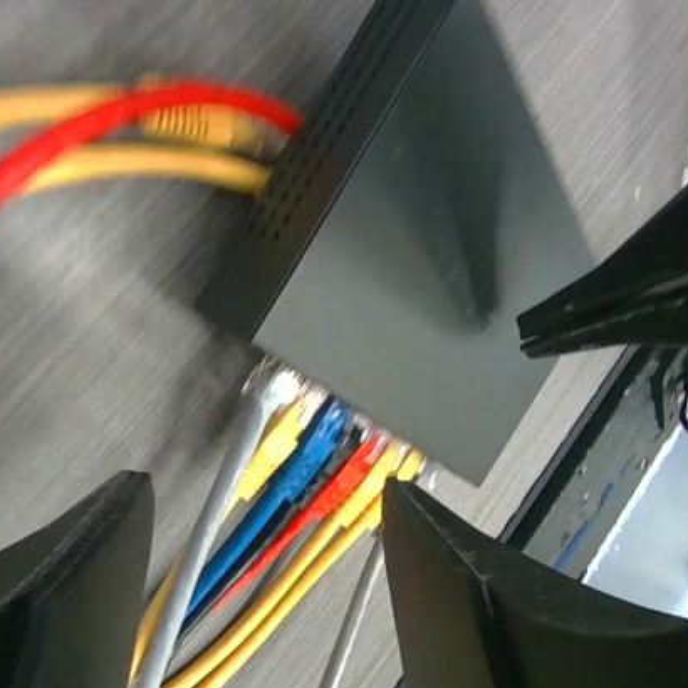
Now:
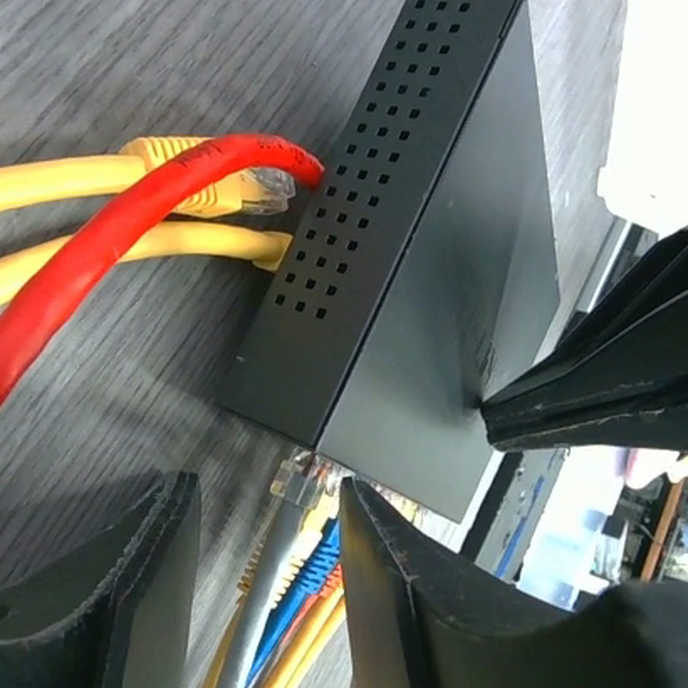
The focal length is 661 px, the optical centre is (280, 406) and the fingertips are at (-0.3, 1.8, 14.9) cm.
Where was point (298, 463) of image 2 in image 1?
[266, 369]
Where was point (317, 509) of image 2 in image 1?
[289, 416]
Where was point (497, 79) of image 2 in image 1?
[445, 44]
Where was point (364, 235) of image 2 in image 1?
[317, 176]
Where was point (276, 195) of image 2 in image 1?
[266, 136]
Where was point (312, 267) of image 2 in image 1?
[277, 200]
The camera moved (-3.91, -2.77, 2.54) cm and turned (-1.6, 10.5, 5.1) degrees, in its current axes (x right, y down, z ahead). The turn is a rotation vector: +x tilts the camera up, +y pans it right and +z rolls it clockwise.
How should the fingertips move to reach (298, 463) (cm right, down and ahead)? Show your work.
In image 1: (266, 369)
Lens distortion: small
With the camera's turn undone = (266, 369) rotated by (1.6, -10.5, -5.1) degrees = (139, 356)
Shift in x = 139 - 298 = -159 px
Pixels from centre = 139 - 280 = -141 px
Depth = (focal length * move right - pixels from centre * move ahead) / shift = (661 * (-3.91) - (-141) * 2.54) / (-159) = (-2584.51 - (-358.14)) / (-159) = -2226.37 / (-159) = 14.0 cm
Right of the camera = (x - centre x) * depth / focal length = (298 - 280) * 14.0 / 661 = 0.4 cm
Down from the camera = (y - centre y) * depth / focal length = (463 - 406) * 14.0 / 661 = 1.2 cm
From the fingertips = (right, down, depth) - fingertips = (0.4, 1.2, 14.0) - (-0.3, 1.8, 14.9) = (0.7, -0.6, -0.9) cm
Would the fingertips close on that exact spot? maybe
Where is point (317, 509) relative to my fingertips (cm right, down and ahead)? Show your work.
In image 1: (289, 416)
Lens distortion: small
With the camera's turn undone = (289, 416) rotated by (1.6, -10.5, -5.1) degrees = (167, 402)
Shift in x = 167 - 317 = -150 px
Pixels from centre = 167 - 280 = -113 px
Depth = (focal length * move right - pixels from centre * move ahead) / shift = (661 * (-3.91) - (-113) * 2.54) / (-150) = (-2584.51 - (-287.02)) / (-150) = -2297.49 / (-150) = 15.3 cm
Right of the camera = (x - centre x) * depth / focal length = (317 - 280) * 15.3 / 661 = 0.9 cm
Down from the camera = (y - centre y) * depth / focal length = (509 - 406) * 15.3 / 661 = 2.4 cm
From the fingertips = (right, down, depth) - fingertips = (0.9, 2.4, 15.3) - (-0.3, 1.8, 14.9) = (1.2, 0.6, 0.4) cm
Would the fingertips close on that exact spot? yes
